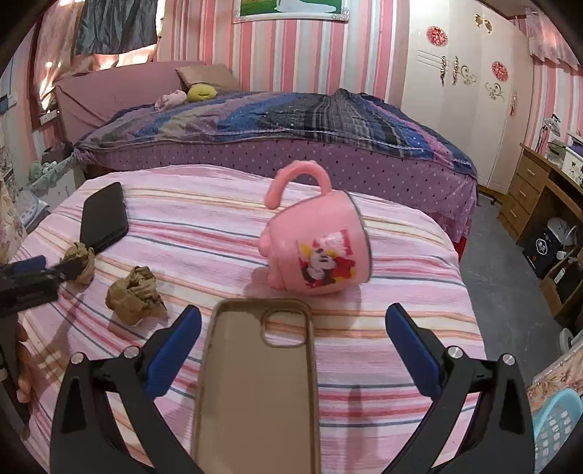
range to pixel (227, 263) (cm) = 20.5
closer one (pixel (387, 97), pixel (132, 111)) = pixel (132, 111)
camera-to-pixel (188, 312) distance (cm) = 9.9
